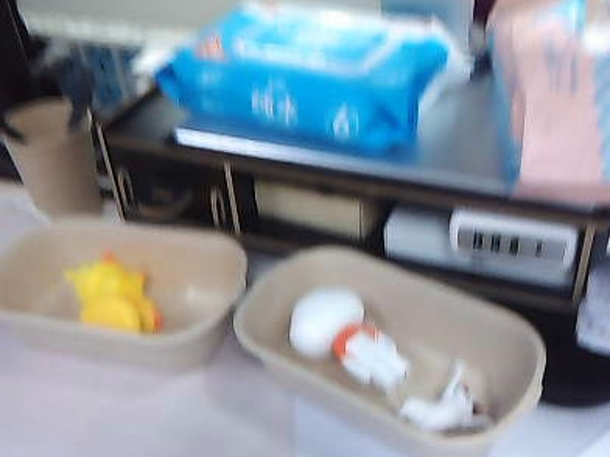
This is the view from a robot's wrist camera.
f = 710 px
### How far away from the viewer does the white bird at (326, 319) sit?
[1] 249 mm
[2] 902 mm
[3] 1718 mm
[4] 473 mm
4

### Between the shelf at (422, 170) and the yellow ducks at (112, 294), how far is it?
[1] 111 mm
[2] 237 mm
2

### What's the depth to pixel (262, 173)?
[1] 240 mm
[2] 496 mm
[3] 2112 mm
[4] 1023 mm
2

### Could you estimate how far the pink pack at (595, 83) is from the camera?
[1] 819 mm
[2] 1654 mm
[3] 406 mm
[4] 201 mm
3

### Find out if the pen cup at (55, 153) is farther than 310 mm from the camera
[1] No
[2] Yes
2

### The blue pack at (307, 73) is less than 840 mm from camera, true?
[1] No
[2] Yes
2

